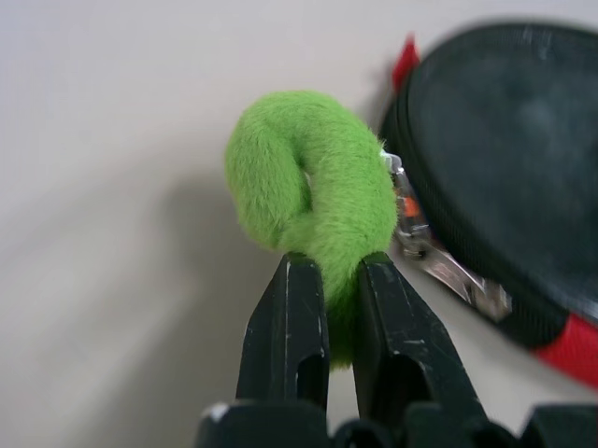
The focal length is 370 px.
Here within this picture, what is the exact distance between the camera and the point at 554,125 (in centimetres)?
15.0

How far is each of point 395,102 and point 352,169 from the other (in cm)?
7.6

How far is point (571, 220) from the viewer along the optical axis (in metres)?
0.13

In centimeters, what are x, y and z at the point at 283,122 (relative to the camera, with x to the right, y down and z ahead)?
(-0.4, -2.8, 10.0)

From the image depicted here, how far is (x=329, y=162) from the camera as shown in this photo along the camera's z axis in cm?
9.3

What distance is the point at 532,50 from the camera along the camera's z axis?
171mm

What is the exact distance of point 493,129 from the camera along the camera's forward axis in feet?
0.48

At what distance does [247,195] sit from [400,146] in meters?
0.07

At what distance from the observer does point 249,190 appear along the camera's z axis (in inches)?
3.89

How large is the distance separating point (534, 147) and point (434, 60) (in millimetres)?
57

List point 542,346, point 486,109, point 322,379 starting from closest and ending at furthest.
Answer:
point 322,379 → point 542,346 → point 486,109

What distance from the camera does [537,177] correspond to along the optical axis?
0.442ft

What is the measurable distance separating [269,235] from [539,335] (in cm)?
8.7

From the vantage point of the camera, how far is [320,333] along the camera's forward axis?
63mm

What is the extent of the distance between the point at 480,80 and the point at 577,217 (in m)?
0.07

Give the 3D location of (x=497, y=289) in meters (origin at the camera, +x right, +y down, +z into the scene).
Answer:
(0.062, 0.020, 0.115)

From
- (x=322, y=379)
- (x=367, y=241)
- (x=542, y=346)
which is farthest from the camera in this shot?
(x=542, y=346)

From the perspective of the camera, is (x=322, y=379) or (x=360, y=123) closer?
(x=322, y=379)

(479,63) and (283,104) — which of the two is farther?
(479,63)

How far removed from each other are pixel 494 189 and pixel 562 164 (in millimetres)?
34

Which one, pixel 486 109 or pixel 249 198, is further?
pixel 486 109

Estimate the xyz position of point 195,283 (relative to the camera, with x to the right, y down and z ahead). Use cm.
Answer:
(-3.4, 1.9, 12.2)

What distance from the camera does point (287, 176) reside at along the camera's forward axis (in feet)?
0.32
